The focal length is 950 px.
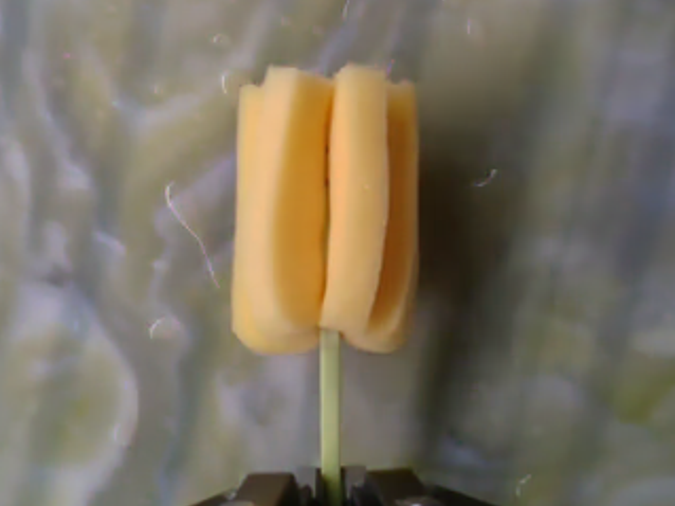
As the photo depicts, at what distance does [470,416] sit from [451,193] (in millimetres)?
67

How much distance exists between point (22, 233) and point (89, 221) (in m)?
0.022

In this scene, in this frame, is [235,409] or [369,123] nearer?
[369,123]

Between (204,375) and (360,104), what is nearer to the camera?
(360,104)

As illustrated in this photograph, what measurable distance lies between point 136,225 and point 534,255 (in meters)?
0.121

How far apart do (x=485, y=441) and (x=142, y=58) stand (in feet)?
0.510

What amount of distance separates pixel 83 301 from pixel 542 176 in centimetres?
14.5

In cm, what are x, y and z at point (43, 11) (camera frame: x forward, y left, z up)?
(29.1, 9.0, 7.4)

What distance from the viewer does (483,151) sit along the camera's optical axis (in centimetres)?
28.3

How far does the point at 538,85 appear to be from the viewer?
28.0 cm

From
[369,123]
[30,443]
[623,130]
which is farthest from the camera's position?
[30,443]

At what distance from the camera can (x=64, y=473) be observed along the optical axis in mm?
302

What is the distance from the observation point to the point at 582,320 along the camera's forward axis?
284 mm

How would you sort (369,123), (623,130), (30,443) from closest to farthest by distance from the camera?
(369,123) < (623,130) < (30,443)

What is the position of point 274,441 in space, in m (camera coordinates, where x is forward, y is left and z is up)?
(0.294, 0.019, -0.057)

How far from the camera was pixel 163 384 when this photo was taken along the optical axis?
0.973 feet

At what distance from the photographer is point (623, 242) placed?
0.922 feet

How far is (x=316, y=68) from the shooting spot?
0.285 m

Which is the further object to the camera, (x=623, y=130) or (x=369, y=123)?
(x=623, y=130)

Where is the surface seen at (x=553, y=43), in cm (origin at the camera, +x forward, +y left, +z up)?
(27.8, -6.3, 6.2)

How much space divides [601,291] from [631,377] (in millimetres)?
27

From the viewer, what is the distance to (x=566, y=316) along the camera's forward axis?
284 mm

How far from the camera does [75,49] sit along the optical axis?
291 millimetres
